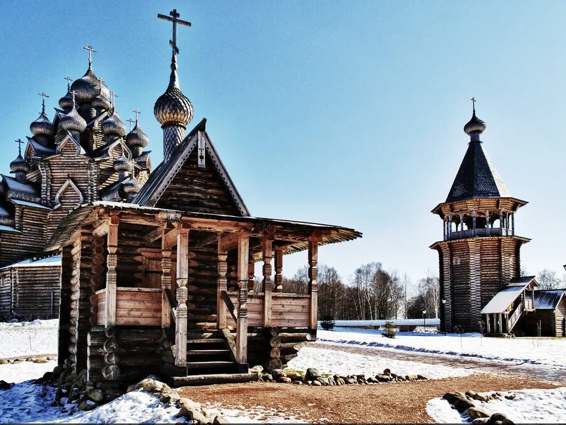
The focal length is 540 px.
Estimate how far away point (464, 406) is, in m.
8.85
